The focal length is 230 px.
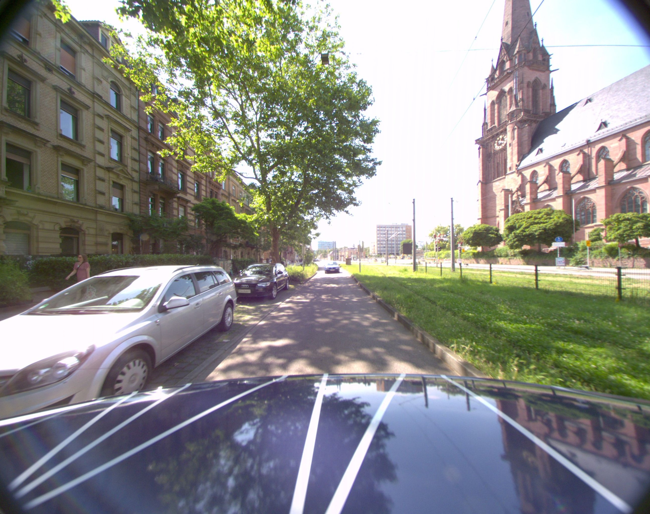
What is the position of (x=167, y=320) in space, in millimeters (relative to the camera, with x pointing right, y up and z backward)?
(-2140, -812, -3073)

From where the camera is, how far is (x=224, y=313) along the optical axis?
504 cm

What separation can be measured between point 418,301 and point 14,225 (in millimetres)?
19573

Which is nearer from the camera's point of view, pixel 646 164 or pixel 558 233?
pixel 558 233

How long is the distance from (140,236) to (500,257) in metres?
49.8

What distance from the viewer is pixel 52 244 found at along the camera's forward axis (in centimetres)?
1288

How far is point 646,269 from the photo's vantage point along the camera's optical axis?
20945mm

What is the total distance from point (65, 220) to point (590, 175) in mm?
67042

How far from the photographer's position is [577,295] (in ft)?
29.3

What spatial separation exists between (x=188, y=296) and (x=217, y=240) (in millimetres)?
19049

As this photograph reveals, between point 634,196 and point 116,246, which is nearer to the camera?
point 116,246

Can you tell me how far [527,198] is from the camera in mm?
44266

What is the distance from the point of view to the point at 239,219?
20236 millimetres

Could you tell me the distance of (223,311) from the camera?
5.02 m

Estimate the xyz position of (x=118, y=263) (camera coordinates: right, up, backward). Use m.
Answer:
(-9.27, -0.17, -10.18)

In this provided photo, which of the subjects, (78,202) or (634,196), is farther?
(634,196)

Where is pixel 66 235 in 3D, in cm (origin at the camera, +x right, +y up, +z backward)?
(-1579, 144, -1389)

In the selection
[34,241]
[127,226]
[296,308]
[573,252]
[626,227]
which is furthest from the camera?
[573,252]

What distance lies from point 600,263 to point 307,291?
1324 inches

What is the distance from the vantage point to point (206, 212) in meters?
18.9

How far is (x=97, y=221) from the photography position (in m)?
15.3

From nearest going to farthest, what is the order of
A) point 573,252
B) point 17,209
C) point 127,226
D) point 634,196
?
1. point 17,209
2. point 127,226
3. point 573,252
4. point 634,196

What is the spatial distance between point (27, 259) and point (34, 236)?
113 inches
